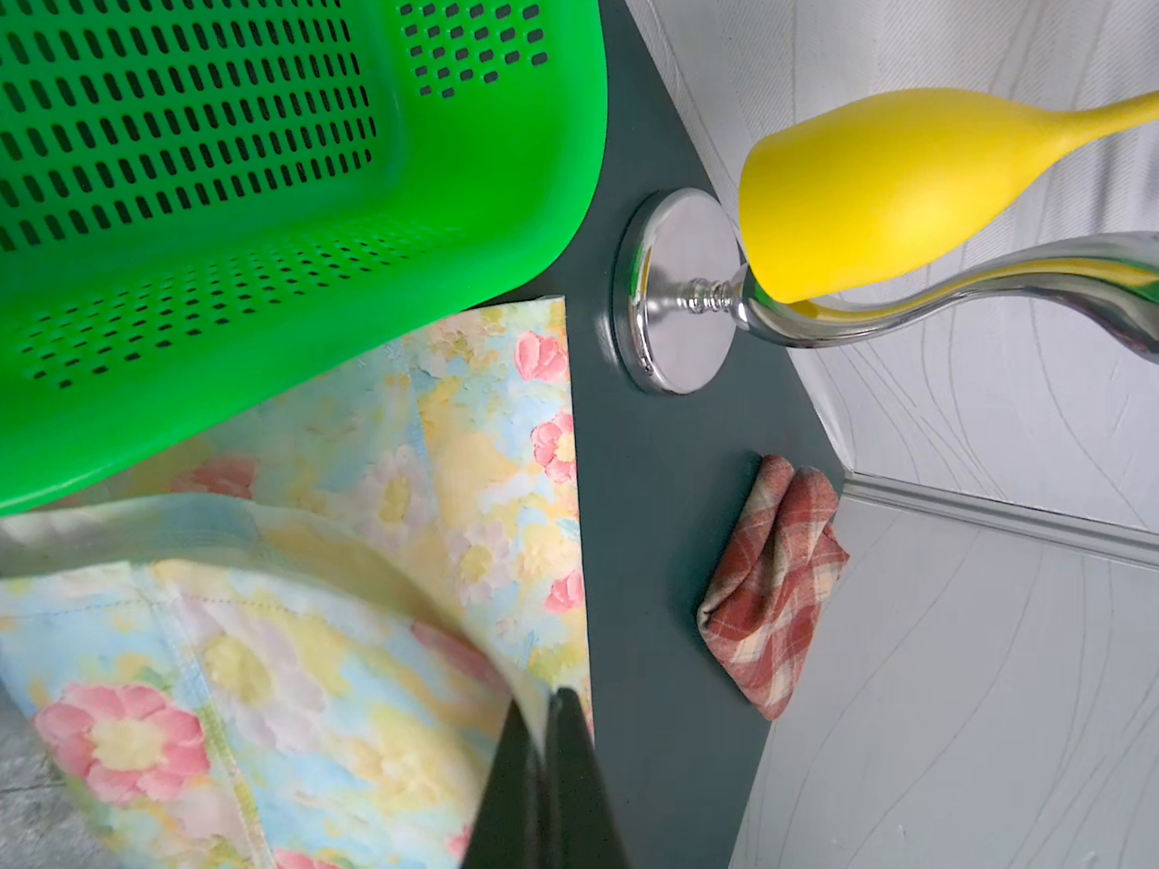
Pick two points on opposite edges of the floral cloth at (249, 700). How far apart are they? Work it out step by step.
Physical size ≈ 26.5 cm
Opposite edges: (66, 781), (579, 555)
Apparent size = √((579 - 66)² + (781 - 555)²) = 561 px
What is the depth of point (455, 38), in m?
0.23
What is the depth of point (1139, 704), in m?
0.58
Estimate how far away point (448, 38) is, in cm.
22.4
